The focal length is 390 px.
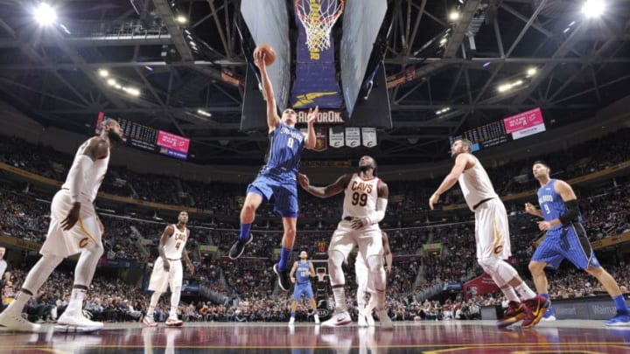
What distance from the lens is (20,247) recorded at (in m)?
21.7

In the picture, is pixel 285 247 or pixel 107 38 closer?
pixel 285 247

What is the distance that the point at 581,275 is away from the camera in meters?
21.4

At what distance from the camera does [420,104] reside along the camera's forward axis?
75.0ft

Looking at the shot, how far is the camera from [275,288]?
3006 centimetres

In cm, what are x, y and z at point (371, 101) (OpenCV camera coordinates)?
(192, -255, 1328)

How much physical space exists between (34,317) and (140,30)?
11495mm

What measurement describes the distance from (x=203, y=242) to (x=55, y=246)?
29929 mm

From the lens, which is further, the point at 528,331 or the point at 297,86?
the point at 297,86

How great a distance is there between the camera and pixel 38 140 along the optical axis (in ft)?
93.5

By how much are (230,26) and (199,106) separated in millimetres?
6773

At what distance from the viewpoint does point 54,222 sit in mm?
4305

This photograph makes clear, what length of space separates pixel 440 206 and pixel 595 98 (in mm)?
13610

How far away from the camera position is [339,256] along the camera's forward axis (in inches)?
218

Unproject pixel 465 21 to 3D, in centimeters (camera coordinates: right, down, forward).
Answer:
(578, -597, 1499)

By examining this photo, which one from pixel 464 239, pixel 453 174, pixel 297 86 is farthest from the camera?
pixel 464 239

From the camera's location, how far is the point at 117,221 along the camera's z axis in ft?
98.4

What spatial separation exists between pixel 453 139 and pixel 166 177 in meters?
24.1

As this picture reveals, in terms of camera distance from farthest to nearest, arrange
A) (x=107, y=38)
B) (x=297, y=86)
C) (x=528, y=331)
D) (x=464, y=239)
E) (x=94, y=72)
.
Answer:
(x=464, y=239) > (x=94, y=72) > (x=107, y=38) > (x=297, y=86) > (x=528, y=331)

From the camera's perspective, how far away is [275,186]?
15.6ft

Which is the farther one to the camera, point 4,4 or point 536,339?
point 4,4

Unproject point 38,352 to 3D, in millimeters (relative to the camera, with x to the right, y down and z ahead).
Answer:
(-1653, 1050, 2336)

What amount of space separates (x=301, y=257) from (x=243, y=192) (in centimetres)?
2613
